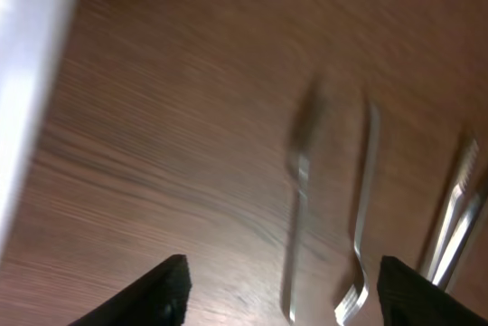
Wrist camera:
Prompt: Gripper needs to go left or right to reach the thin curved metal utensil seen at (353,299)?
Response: I'd say right.

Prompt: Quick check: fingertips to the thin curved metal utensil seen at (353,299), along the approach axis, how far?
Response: The thin curved metal utensil seen at (353,299): 122 millimeters.

